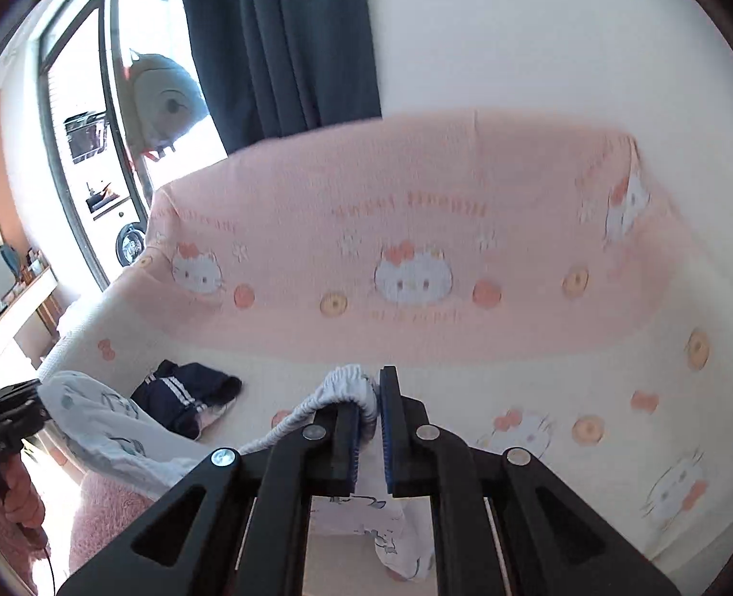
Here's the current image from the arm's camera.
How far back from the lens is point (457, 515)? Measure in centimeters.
It's roughly 4.8 cm from the lens.

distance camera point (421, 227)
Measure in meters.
I'd say 0.613 m.

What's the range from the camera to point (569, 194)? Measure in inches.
Depth: 19.1 in.

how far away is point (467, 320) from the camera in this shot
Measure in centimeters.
About 60.4 cm from the camera.

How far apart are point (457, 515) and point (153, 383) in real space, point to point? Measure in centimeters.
Close to 61.9 cm.

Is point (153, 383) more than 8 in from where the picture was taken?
Yep.

